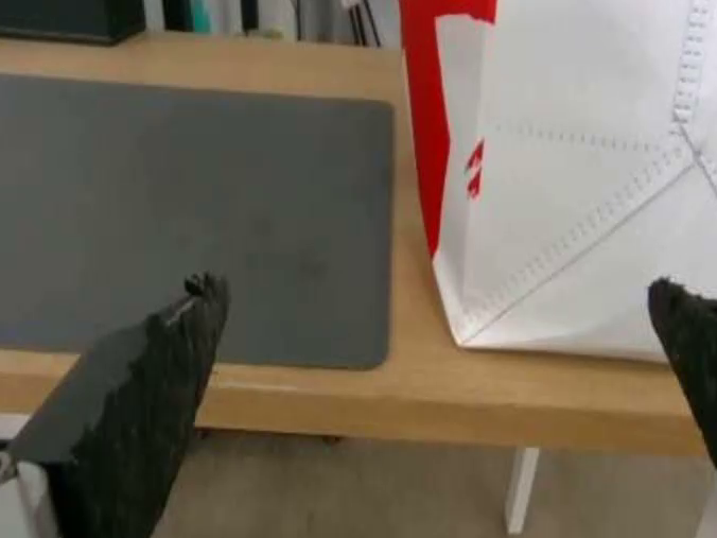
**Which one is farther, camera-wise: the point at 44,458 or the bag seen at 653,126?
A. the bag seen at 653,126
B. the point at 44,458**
A

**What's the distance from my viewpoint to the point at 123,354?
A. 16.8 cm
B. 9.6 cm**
B

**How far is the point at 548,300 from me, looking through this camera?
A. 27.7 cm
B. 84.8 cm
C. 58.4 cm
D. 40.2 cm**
A

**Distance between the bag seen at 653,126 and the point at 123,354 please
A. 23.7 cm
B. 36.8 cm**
A

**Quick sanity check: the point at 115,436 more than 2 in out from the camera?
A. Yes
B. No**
A

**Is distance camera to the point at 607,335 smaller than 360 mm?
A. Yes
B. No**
A

